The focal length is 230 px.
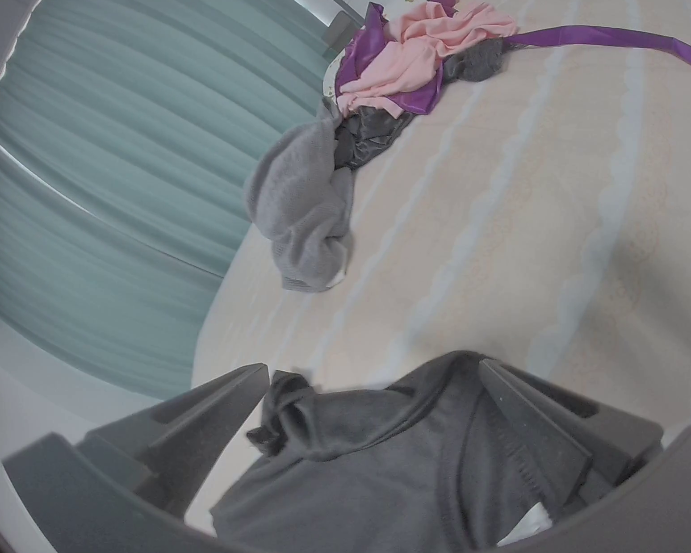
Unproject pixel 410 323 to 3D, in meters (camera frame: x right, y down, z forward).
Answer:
(0.045, 0.033, 0.157)

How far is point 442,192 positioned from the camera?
0.566 feet

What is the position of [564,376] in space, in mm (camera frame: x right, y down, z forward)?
(96, 48, 74)

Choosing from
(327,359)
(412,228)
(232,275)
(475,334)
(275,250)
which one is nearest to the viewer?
(475,334)

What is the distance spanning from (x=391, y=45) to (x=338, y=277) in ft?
0.960

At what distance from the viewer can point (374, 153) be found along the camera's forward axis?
0.959ft

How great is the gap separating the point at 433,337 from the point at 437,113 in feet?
0.803

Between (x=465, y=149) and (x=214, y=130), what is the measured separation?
1422 mm

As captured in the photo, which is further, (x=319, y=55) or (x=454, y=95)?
(x=319, y=55)

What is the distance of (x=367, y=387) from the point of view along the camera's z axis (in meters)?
0.166

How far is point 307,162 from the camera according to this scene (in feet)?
0.877

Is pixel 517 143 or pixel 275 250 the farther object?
pixel 275 250

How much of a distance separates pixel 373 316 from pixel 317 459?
0.407 feet

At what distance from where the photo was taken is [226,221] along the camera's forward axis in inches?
53.14

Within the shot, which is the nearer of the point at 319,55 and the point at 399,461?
the point at 399,461

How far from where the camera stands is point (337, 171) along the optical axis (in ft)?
1.035

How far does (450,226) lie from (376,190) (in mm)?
128

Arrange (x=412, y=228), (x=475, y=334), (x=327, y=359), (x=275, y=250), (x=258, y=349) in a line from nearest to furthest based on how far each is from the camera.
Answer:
(x=475, y=334), (x=412, y=228), (x=327, y=359), (x=275, y=250), (x=258, y=349)

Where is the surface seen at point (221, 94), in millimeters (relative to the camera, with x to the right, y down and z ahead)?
(-717, -977, 972)

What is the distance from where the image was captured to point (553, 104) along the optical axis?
102 millimetres

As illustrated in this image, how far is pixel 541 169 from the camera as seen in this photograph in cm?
10.7

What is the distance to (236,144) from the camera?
3.760 ft

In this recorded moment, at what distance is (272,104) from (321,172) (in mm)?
1246
